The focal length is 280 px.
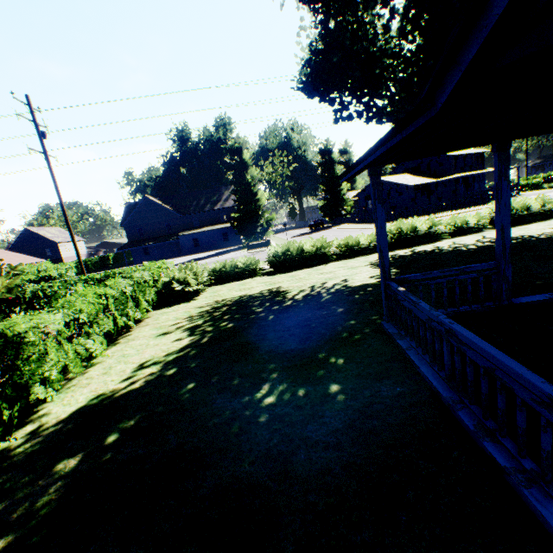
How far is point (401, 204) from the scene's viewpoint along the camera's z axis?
42.5 meters

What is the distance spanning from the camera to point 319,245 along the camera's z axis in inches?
651

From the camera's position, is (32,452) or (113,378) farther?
(113,378)

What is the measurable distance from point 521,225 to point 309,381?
18776mm

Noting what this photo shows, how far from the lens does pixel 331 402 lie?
14.2ft

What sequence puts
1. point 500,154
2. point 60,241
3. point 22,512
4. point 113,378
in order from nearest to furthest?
1. point 22,512
2. point 500,154
3. point 113,378
4. point 60,241

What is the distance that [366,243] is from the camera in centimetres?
1672

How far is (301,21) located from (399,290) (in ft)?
52.9

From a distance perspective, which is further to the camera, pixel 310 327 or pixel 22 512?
pixel 310 327

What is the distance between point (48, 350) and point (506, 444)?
25.3 ft

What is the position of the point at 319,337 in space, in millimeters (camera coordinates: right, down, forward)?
(1032, 1470, 6672)

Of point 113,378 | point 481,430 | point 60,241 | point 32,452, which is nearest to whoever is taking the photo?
point 481,430

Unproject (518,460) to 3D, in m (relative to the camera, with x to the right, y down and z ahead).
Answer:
(2.36, 1.80, 2.70)

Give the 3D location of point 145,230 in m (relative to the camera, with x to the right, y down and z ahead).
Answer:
(-23.66, -8.35, 49.97)

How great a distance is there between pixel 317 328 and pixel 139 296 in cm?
763

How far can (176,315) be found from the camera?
427 inches

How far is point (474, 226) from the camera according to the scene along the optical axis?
17.3 meters

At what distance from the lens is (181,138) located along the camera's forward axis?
59812mm

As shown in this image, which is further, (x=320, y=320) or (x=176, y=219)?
(x=176, y=219)

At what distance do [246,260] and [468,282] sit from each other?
12.1 m

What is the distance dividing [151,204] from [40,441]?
166 feet

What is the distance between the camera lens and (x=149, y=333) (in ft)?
30.4

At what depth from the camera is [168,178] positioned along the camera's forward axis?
6291 centimetres
